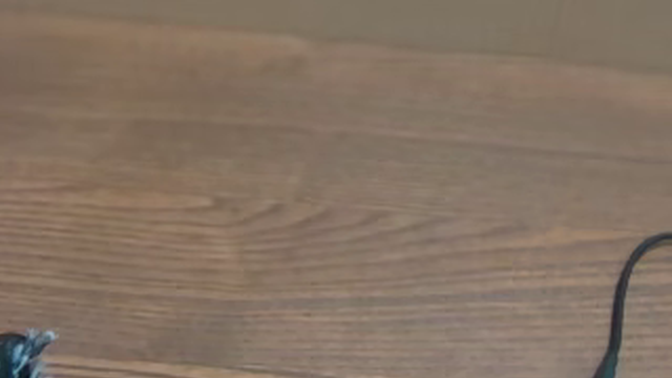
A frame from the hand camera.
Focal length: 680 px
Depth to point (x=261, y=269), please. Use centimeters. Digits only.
35.9
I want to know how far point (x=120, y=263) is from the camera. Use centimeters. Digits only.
35.7
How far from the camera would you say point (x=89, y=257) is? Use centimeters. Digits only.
36.1
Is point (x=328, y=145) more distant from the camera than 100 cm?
No
